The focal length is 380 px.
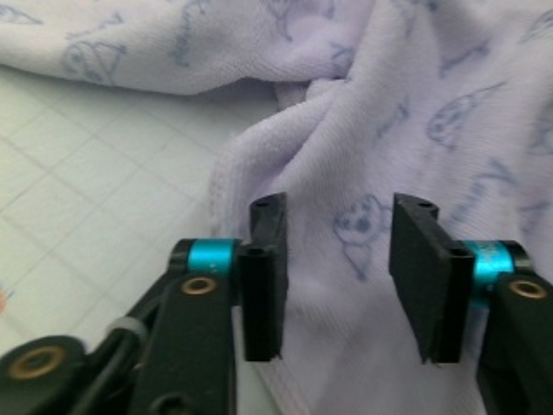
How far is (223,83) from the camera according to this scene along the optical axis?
0.494ft

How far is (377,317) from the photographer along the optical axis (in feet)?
0.310

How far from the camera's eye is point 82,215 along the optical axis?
0.127 metres

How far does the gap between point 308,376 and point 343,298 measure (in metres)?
0.021

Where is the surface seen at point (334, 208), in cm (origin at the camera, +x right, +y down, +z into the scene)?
(1.8, 0.0, 11.4)

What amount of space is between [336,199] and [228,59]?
2.78 inches

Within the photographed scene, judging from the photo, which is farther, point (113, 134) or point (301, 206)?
point (113, 134)

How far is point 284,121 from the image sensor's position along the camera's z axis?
125 mm

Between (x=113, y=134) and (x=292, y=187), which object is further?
(x=113, y=134)

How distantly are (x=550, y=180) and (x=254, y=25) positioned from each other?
12.1cm

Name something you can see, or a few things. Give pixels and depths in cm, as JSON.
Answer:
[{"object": "towel", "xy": [472, 130], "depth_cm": 13.3}]

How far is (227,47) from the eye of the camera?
141mm

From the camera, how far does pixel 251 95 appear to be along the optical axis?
0.501 ft

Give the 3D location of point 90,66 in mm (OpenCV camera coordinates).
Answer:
(-69, -53, 145)

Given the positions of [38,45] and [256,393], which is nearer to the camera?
[256,393]

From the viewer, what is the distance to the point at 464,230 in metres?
0.108

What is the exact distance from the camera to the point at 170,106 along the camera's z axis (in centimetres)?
15.1

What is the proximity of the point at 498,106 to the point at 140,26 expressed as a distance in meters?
0.139
